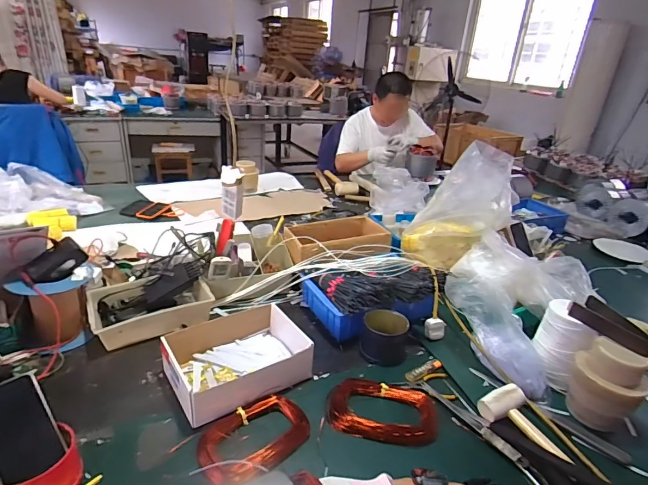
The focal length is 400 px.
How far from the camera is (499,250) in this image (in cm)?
97.0

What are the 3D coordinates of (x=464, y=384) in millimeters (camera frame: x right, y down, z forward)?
(287, 290, 820)

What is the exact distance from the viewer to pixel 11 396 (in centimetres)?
56.5

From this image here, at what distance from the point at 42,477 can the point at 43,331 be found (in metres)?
0.38

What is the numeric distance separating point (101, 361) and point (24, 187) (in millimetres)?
869

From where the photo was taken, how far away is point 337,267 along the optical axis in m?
0.98

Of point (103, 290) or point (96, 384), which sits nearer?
point (96, 384)

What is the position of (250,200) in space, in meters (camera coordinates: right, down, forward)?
(-0.305, -0.172, 1.663)

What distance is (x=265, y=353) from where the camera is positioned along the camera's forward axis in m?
0.83

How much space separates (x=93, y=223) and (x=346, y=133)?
1.52 metres

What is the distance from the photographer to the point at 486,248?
3.350 feet

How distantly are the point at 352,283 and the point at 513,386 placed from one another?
1.238 feet

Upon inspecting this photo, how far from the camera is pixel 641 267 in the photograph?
141.7 cm

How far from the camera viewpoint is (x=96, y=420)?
67.0 centimetres

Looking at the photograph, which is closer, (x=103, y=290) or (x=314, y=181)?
(x=103, y=290)

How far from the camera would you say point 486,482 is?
42.6 centimetres

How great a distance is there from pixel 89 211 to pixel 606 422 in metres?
1.58

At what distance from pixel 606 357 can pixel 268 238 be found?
776 mm

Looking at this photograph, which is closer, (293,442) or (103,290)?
(293,442)

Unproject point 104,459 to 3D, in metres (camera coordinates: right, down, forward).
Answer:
(-0.331, 0.329, 0.608)

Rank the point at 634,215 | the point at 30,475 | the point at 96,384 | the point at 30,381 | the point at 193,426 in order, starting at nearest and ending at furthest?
the point at 30,475
the point at 30,381
the point at 193,426
the point at 96,384
the point at 634,215

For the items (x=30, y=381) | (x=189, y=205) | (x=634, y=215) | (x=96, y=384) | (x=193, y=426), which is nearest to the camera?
(x=30, y=381)

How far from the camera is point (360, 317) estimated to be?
0.87 m
